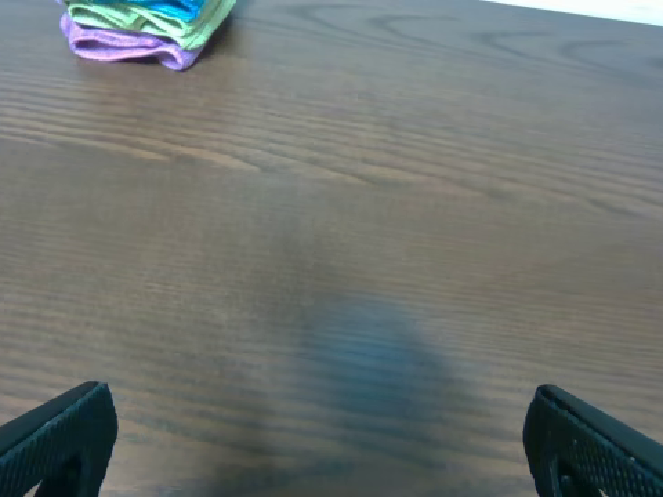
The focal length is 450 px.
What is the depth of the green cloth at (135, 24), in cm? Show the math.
Real size ≈ 10.2 cm
Endpoints: (86, 24), (218, 24)
Apparent size = 218 − 86 = 132 px
Depth = focal length × real size / apparent size = 450 × 10.2 / 132 = 34.8 cm
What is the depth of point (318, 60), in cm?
40.5
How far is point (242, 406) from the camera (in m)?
0.206
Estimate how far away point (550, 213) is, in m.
0.312
